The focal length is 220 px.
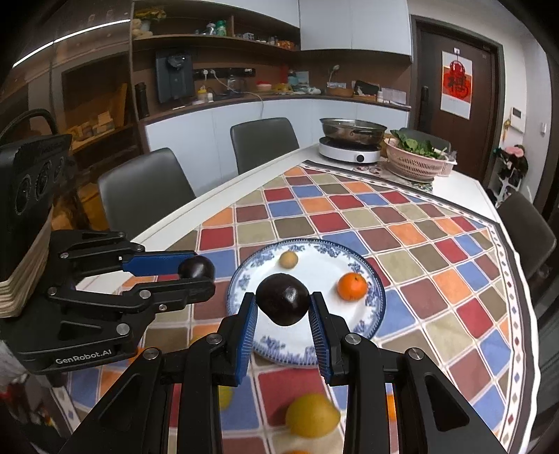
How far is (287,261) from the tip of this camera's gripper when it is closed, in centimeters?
19.6

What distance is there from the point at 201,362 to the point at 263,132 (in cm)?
99.4

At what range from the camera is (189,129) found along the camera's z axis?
903 millimetres

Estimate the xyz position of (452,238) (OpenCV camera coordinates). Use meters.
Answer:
(0.387, -0.006, 0.380)

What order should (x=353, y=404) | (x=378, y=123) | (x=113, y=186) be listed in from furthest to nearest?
(x=378, y=123) > (x=113, y=186) > (x=353, y=404)

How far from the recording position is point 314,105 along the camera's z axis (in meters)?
1.712

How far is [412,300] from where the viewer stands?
273 millimetres

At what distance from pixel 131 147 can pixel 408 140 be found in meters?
1.345

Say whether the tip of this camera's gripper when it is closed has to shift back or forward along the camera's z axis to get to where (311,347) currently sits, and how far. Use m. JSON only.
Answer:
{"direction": "forward", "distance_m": 0.096}

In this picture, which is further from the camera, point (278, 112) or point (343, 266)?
point (278, 112)

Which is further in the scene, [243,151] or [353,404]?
[243,151]

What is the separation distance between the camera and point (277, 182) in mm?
604

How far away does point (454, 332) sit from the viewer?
0.707ft

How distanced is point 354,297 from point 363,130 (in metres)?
0.575

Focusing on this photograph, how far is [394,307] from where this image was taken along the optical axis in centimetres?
26.7

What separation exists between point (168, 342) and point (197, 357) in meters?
0.230

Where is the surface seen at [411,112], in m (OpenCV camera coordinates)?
(1.147, -1.143, 1.416)

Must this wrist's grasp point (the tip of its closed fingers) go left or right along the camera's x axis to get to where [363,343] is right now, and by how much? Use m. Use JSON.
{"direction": "right", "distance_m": 0.029}

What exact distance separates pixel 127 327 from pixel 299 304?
0.285ft

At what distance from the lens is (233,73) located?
130.1 cm

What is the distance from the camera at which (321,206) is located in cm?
48.9

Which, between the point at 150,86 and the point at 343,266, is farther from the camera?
the point at 150,86

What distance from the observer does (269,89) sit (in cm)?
148.2

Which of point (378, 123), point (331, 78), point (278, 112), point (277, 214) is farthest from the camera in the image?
point (331, 78)

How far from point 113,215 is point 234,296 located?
27.44 inches

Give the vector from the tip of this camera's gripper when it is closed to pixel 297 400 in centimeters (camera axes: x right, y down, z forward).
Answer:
(1.3, 11.0, 2.9)

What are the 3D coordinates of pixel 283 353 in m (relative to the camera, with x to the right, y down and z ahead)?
(0.001, 0.126, 0.217)
